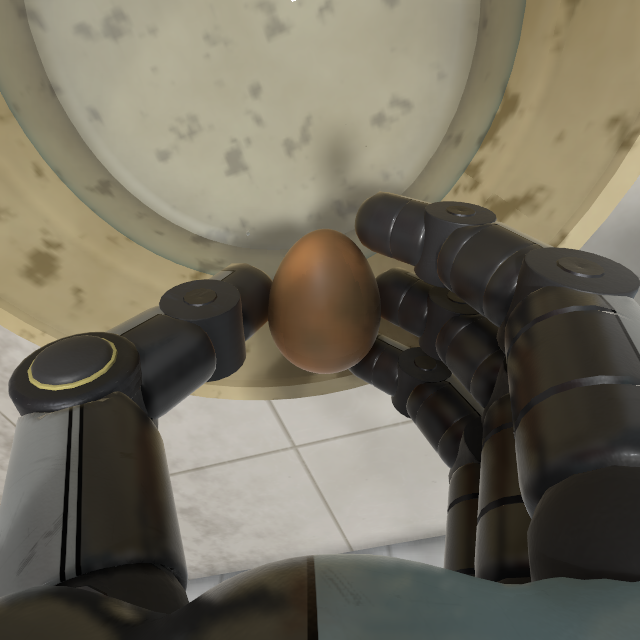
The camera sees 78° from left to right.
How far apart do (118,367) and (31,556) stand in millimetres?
44

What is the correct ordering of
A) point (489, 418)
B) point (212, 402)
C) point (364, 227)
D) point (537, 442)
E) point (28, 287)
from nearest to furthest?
point (537, 442), point (489, 418), point (364, 227), point (28, 287), point (212, 402)

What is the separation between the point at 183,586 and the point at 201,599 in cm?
4.7

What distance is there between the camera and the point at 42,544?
0.062 m

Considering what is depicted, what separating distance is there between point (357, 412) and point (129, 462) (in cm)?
40.3

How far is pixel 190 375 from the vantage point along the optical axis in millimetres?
115

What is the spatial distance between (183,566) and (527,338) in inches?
3.01

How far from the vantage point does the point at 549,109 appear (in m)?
0.207

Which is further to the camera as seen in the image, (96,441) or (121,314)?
(121,314)

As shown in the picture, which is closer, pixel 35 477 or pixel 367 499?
pixel 35 477

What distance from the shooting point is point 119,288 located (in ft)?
0.846

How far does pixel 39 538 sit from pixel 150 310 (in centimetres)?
7.1

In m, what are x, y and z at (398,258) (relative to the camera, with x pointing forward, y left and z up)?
(0.133, -0.027, 0.021)

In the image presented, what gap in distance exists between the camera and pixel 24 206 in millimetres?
235

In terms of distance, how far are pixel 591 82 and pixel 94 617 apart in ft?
0.822

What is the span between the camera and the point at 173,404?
0.374 feet

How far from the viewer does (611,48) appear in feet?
0.566

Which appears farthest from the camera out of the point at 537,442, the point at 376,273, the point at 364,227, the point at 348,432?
the point at 348,432

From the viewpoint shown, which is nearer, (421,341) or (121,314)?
(421,341)

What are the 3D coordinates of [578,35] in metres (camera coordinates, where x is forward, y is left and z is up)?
(0.188, -0.124, 0.136)

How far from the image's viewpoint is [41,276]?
227 millimetres

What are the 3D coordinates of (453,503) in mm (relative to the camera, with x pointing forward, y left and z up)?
(114, -39, -53)

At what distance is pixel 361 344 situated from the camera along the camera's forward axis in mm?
140
